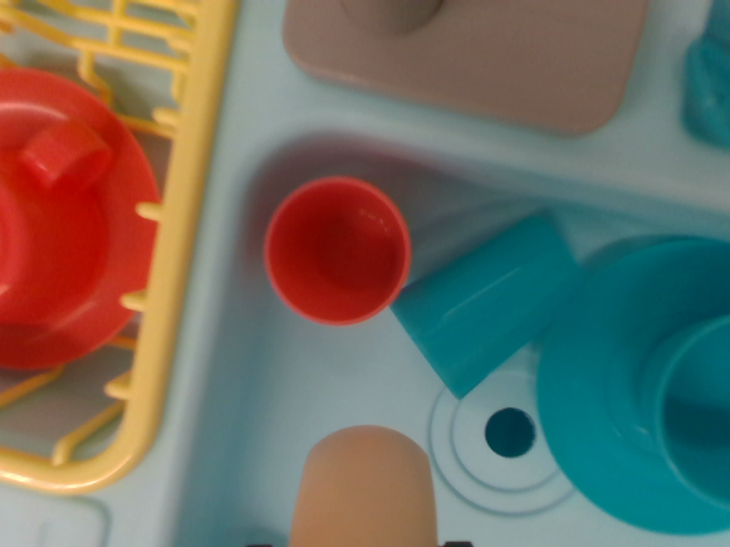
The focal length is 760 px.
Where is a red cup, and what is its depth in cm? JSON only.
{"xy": [338, 250], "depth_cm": 26.8}
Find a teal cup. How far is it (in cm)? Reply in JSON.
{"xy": [699, 401], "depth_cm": 26.2}
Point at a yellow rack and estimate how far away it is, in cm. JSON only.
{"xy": [194, 38], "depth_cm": 19.9}
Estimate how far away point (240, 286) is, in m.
0.227
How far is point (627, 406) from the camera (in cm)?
25.9
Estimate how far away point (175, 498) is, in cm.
22.1
